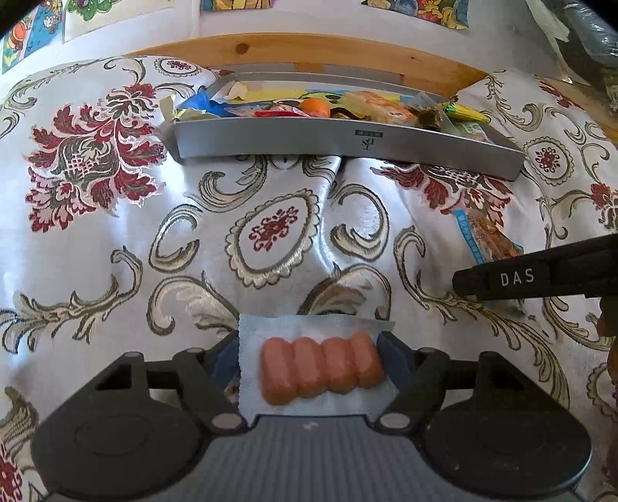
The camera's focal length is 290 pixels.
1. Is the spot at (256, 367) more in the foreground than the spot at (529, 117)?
Yes
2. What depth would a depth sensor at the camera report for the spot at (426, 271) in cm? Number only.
19.0
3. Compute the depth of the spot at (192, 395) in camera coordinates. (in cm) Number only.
6.9
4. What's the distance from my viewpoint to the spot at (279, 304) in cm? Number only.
15.1
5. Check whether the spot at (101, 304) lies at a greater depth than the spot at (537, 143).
No
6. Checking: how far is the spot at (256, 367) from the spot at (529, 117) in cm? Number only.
45.8
